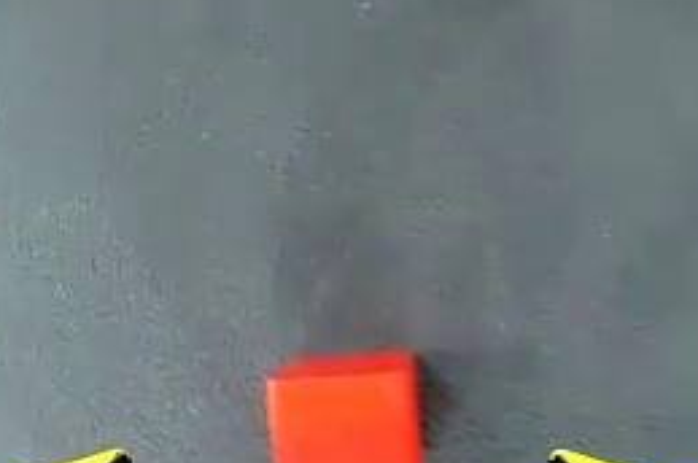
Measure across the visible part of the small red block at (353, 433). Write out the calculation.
Physical size ≈ 2.9 cm
Edges: (271, 436), (419, 431)
Size in pixels = √((419 − 271)² + (436 − 431)²) = 148 px
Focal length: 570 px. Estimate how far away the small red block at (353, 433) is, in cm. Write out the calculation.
Distance = focal length × physical size ÷ size in pixels = 570 × 2.9 ÷ 148 = 11.2 cm
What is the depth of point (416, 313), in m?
0.135
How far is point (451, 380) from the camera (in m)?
0.134
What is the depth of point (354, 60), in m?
0.138
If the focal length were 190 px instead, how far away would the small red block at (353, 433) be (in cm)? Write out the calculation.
Distance = focal length × physical size ÷ size in pixels = 190 × 2.9 ÷ 148 = 3.7 cm
